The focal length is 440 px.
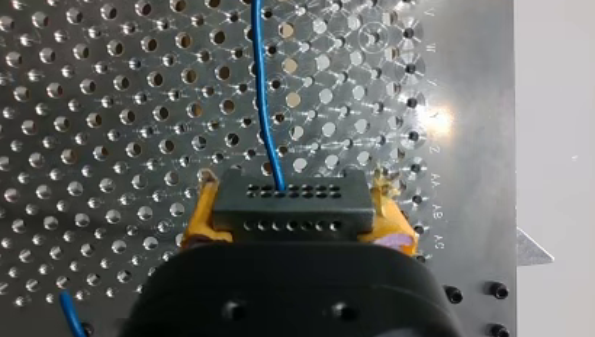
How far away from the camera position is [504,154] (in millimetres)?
283

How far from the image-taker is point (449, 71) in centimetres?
27.4

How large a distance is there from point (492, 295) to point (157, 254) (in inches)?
9.02

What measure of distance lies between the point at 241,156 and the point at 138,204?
2.99 inches

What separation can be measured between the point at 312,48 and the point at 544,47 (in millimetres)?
147

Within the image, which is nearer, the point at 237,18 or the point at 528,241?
the point at 237,18

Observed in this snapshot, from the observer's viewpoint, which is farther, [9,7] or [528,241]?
[528,241]

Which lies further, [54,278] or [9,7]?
[54,278]

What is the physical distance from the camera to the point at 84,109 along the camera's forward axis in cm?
27.0

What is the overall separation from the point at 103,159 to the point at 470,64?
9.37 inches

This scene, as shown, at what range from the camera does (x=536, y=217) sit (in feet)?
0.98

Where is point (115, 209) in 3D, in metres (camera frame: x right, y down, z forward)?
(-0.121, 0.027, 0.289)

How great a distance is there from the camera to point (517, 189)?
294 millimetres

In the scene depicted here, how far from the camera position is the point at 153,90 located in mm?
269

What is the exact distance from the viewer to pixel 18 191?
279 millimetres

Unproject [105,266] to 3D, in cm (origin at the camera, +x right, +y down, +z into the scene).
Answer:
(-13.0, 6.6, 29.5)

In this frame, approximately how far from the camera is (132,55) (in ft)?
0.87

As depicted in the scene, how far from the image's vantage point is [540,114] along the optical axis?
0.938 feet

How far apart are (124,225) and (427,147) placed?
0.21 meters

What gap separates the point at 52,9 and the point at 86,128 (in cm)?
7.1

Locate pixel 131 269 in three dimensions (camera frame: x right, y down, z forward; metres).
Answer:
(-0.113, 0.069, 0.296)
